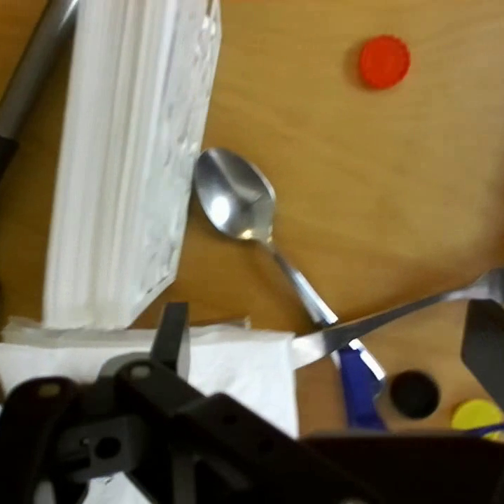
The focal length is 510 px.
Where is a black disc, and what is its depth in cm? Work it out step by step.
Pixel: (414, 395)
Opposite edges: (408, 370), (421, 418)
Size in pixels = sqrt((421 - 408)^2 + (418 - 370)^2) = 50 px
True size ≈ 3.2 cm
Depth = focal length * true size / size in pixels = 510 * 3.2 / 50 = 32.6 cm
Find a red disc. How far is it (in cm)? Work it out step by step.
Pixel: (384, 61)
Opposite edges: (383, 35), (383, 89)
Size in pixels = 89 - 35 = 54 px
True size ≈ 3.4 cm
Depth = focal length * true size / size in pixels = 510 * 3.4 / 54 = 32.1 cm
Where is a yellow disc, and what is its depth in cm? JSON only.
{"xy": [475, 415], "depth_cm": 34.0}
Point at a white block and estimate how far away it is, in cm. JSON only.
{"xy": [125, 168], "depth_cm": 17.0}
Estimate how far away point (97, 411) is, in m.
0.11
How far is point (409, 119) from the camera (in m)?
0.33
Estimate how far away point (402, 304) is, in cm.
33.8
